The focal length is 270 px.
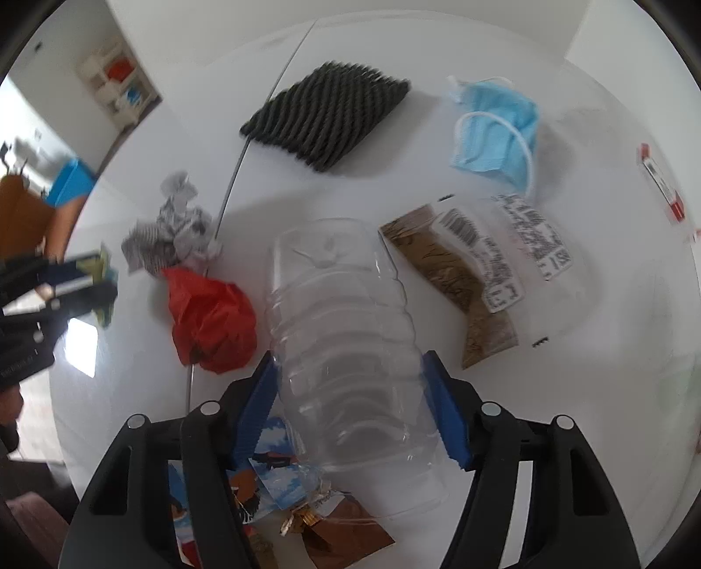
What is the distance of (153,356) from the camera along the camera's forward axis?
6.07 inches

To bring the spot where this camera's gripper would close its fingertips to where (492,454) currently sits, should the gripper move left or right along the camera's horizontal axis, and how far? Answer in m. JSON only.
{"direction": "right", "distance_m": 0.036}

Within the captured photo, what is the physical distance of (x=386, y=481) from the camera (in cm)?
13.1

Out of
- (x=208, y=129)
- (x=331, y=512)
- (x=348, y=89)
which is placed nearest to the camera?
(x=331, y=512)

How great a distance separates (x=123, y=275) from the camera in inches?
6.76

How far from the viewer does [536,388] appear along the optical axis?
141mm

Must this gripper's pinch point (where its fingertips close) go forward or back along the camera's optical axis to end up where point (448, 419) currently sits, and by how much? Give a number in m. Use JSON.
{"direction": "back", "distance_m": 0.049}

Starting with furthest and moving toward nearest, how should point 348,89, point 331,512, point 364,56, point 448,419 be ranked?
point 364,56 → point 348,89 → point 331,512 → point 448,419

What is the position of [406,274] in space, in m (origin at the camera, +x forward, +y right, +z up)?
(0.164, 0.035, 0.008)

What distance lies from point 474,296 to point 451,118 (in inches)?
6.84

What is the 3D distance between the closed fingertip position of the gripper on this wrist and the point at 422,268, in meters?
0.07

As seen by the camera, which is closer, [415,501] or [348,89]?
[415,501]

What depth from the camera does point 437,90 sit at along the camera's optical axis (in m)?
0.21

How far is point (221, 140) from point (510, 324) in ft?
0.88

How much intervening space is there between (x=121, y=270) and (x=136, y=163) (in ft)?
0.44

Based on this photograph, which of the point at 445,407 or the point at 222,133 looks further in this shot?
the point at 222,133

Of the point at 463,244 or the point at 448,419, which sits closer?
the point at 448,419

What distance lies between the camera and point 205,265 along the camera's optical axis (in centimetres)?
15.0

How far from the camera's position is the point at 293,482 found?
4.57 inches

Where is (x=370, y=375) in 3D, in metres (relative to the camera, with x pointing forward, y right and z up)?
(0.099, 0.008, -0.033)

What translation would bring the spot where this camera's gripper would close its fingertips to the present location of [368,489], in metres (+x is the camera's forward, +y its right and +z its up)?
(0.001, 0.010, -0.085)

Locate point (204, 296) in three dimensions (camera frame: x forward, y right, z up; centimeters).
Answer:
(12.0, -7.2, -0.4)

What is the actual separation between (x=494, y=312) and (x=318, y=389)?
9.7cm

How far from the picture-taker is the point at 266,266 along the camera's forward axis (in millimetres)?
168

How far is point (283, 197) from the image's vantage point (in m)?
0.18

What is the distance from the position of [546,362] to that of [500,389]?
4.3cm

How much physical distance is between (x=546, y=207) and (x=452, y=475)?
8.47 inches
